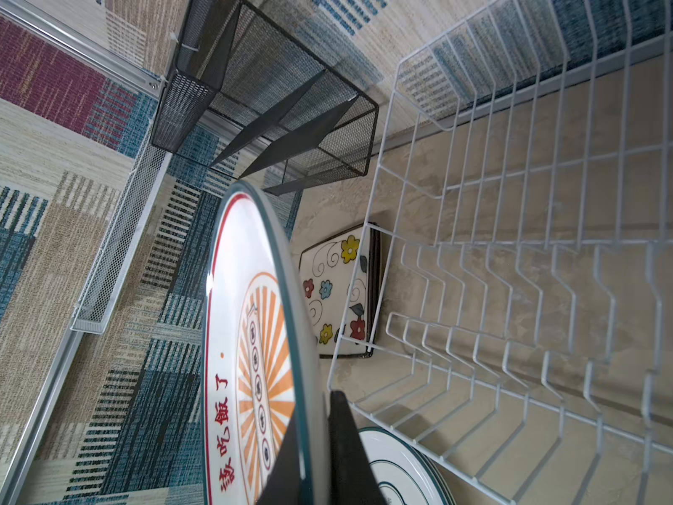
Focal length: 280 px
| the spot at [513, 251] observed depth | 352 mm |
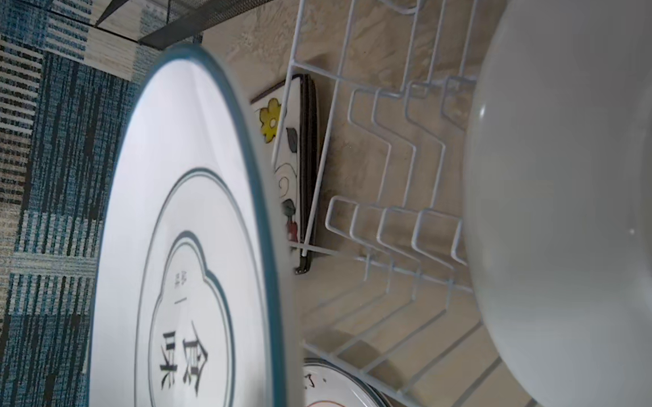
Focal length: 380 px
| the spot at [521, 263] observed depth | 148 mm |
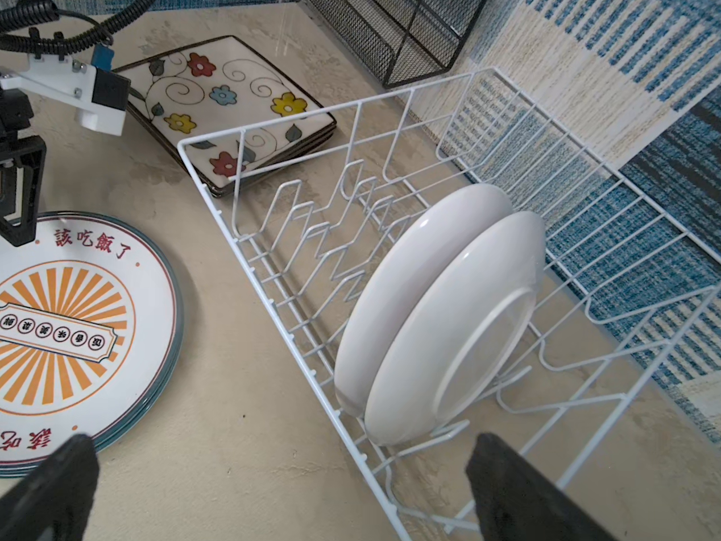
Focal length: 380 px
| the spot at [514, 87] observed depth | 547 mm |
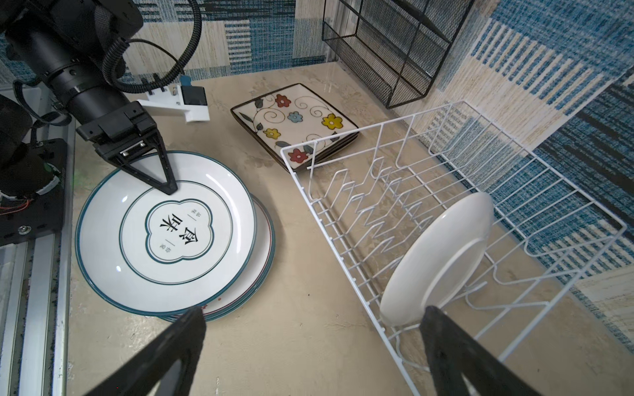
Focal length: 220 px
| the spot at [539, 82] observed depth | 392 mm |
